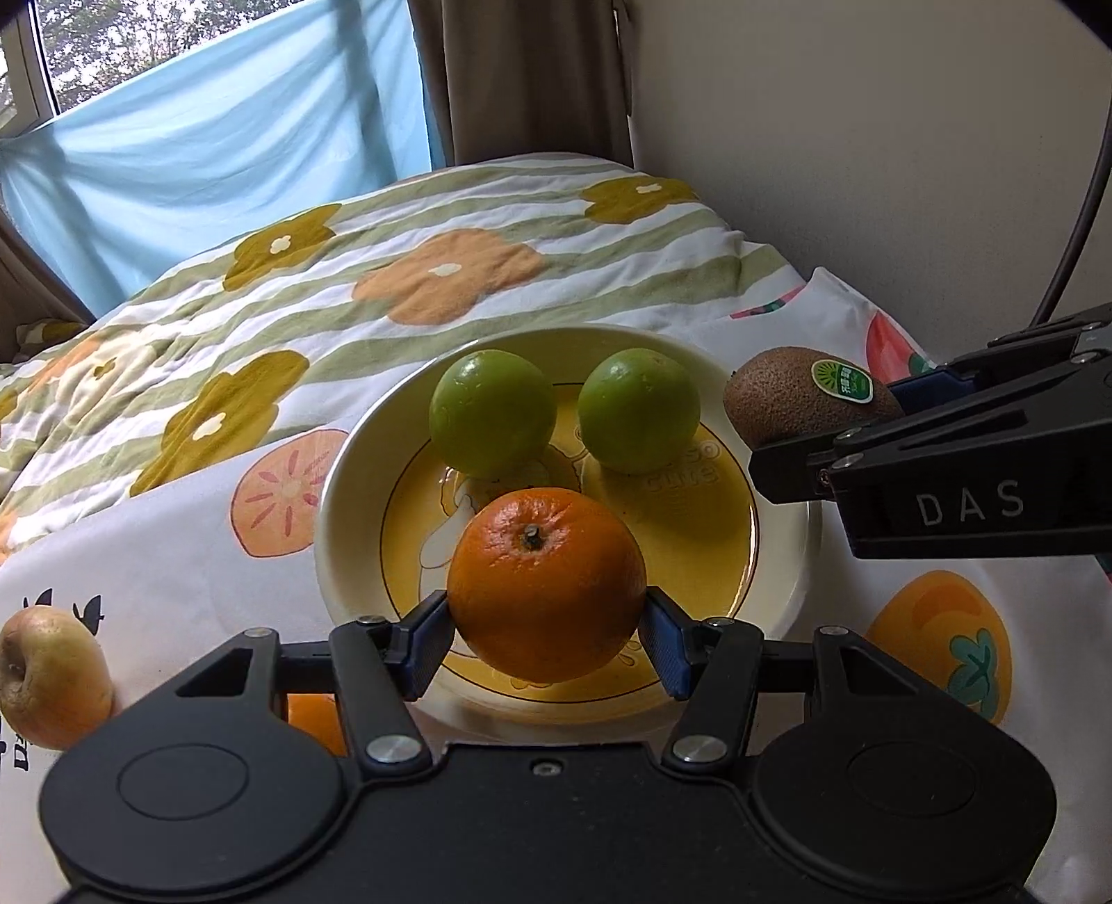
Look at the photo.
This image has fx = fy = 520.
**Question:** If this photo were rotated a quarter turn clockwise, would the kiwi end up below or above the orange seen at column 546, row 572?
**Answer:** below

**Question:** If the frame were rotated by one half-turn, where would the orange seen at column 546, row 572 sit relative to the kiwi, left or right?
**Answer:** right

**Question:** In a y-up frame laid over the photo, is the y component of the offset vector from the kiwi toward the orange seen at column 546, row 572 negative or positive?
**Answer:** negative

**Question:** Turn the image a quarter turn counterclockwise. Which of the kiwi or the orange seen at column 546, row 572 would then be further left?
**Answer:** the kiwi

